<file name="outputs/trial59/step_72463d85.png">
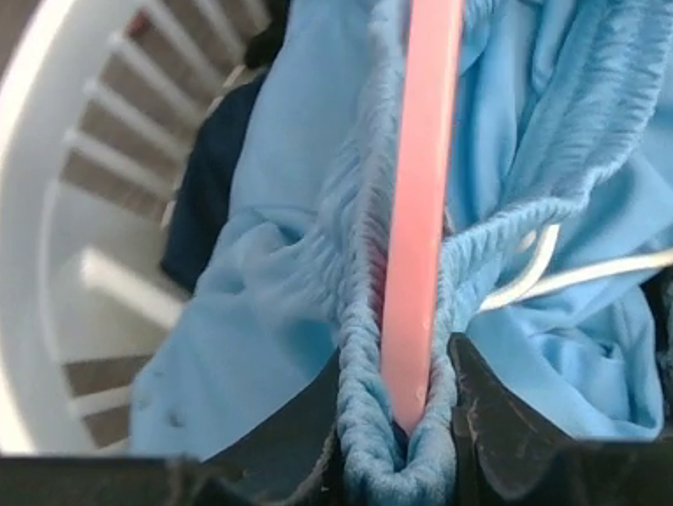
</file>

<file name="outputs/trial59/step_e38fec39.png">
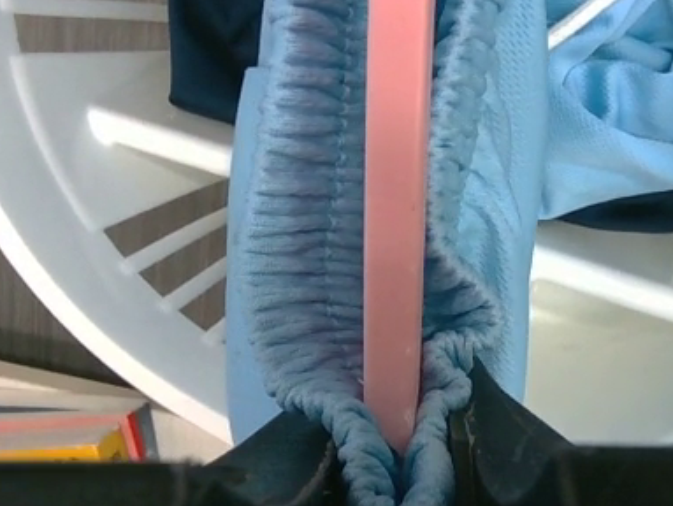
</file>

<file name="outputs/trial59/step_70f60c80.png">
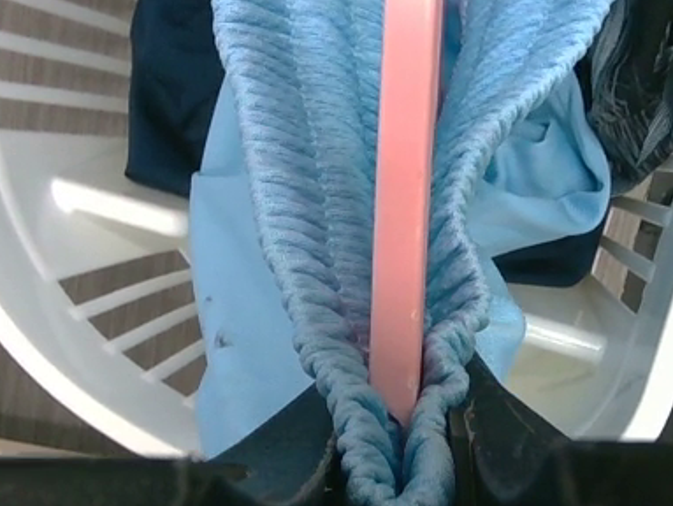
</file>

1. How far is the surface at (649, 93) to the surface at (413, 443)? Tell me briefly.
About 8.6 inches apart.
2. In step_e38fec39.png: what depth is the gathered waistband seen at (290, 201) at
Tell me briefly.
Estimated at 5.0 inches.
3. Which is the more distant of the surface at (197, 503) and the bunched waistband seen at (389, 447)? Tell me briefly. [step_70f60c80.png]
Farther: the bunched waistband seen at (389, 447)
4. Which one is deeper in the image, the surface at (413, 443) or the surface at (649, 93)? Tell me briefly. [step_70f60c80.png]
It would be the surface at (649, 93).
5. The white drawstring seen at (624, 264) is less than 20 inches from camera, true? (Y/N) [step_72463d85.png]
Y
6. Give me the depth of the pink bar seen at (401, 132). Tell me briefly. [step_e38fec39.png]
The pink bar seen at (401, 132) sits about 3.7 inches away.
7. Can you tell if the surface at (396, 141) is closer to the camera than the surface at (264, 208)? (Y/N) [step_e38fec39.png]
Y
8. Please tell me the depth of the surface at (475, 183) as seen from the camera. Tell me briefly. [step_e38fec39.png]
5.3 inches from the camera.
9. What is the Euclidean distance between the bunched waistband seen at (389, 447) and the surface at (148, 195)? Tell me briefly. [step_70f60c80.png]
roughly 11.1 inches
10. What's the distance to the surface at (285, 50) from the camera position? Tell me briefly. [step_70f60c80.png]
5.6 inches, roughly.
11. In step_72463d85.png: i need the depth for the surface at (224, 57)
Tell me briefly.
14.8 inches or so.
